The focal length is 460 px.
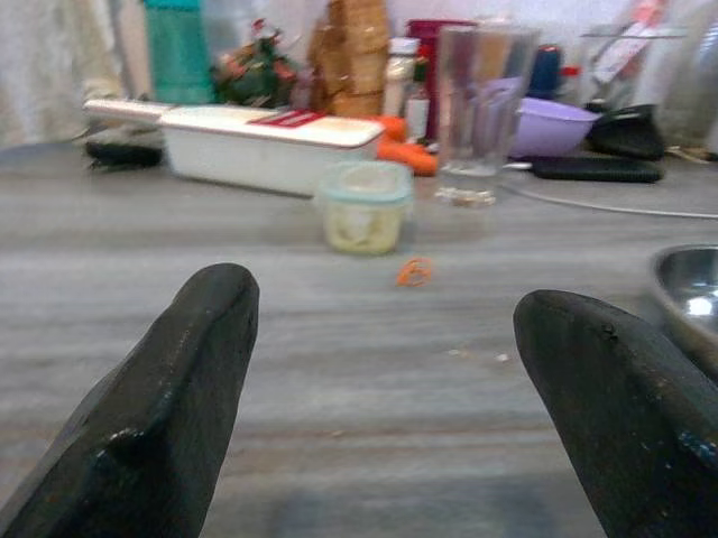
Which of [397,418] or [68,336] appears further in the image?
[68,336]

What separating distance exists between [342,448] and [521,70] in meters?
0.335

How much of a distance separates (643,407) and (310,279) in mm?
227

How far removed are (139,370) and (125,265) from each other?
0.824 feet

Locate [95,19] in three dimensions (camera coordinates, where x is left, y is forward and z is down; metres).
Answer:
(0.373, 0.630, -0.348)

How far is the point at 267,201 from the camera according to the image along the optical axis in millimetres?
400

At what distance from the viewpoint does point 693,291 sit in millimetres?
244

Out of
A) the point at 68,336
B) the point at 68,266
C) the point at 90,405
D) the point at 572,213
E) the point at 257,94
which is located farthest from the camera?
the point at 257,94

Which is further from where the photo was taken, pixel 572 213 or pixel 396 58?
pixel 396 58

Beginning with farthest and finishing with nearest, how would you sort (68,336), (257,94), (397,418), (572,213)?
1. (257,94)
2. (572,213)
3. (68,336)
4. (397,418)

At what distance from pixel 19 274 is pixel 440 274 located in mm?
255

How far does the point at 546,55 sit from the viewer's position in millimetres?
626

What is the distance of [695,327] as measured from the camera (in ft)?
0.649

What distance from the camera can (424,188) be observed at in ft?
1.488

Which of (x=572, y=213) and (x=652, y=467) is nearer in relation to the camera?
(x=652, y=467)

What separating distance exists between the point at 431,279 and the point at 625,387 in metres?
0.218

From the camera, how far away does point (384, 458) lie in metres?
0.163

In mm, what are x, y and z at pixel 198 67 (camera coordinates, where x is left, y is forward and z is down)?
(198, 542, -241)

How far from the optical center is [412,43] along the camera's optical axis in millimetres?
588

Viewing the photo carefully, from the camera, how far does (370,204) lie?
0.949 feet

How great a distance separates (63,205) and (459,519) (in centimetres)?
38.1

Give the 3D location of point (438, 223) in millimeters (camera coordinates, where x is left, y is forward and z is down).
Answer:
(-62, 373, -36)

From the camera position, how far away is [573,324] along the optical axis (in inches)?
3.29
